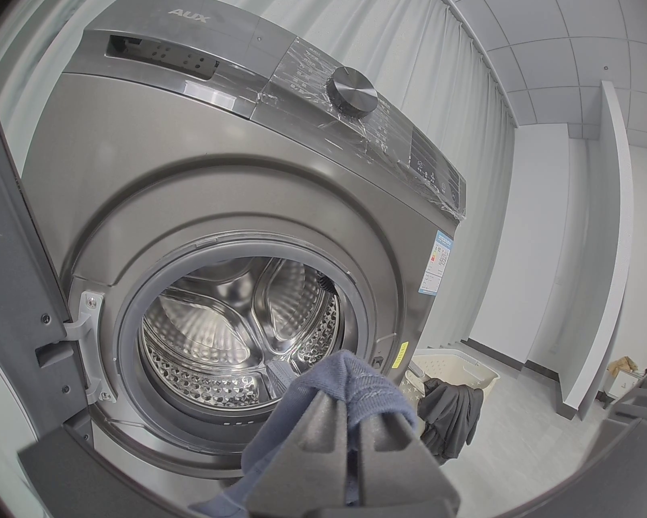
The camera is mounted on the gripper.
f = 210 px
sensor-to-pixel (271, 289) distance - 51.8 cm
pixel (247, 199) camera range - 18.7 cm
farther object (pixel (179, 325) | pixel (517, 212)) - pixel (517, 212)
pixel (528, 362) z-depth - 140.4 cm
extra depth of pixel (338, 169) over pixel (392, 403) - 15.0 cm
